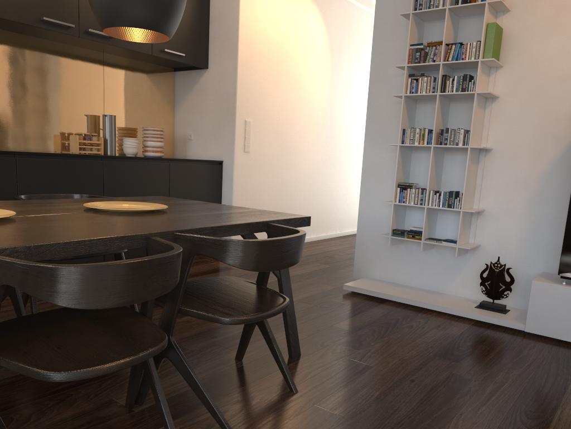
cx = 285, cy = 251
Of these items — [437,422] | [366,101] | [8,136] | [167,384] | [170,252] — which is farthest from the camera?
[366,101]

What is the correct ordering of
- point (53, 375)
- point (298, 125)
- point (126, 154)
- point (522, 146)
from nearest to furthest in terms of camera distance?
point (53, 375) < point (522, 146) < point (126, 154) < point (298, 125)

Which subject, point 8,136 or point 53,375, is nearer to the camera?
point 53,375

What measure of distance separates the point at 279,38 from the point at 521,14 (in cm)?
244

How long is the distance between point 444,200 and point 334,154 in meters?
2.87

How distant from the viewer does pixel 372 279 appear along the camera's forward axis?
150 inches

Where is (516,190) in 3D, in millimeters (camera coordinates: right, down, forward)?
(1477, -393, 3158)

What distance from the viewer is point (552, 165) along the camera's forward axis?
3.02 meters

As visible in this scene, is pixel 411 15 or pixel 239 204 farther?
pixel 239 204

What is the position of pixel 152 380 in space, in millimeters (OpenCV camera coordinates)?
(-439, 426, 1629)

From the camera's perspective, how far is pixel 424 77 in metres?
3.25

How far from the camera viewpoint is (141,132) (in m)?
4.73

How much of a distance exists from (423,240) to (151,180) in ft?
7.28

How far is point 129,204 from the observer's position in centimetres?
231

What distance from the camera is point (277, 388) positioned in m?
2.05

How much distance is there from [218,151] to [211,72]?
0.74m

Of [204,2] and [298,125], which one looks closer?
[204,2]

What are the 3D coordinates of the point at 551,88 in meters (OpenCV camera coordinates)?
(1.61, -0.98, 2.97)

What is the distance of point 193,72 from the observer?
4.78 metres

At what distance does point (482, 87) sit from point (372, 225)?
1223mm

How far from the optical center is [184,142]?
16.3 feet

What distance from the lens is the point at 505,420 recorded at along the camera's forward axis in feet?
6.18

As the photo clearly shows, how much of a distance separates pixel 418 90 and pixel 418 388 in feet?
6.68
